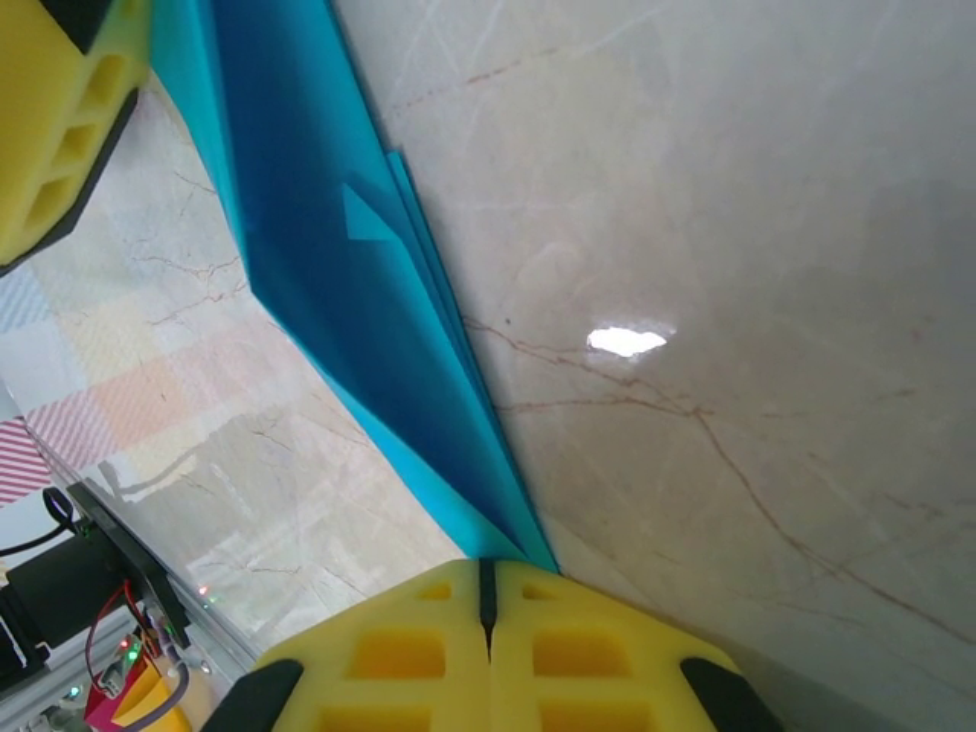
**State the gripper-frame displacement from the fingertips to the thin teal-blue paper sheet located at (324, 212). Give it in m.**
The move that takes the tool tip to the thin teal-blue paper sheet located at (324, 212), in its own frame, is 0.022 m to the left, 0.056 m up and 0.011 m forward.

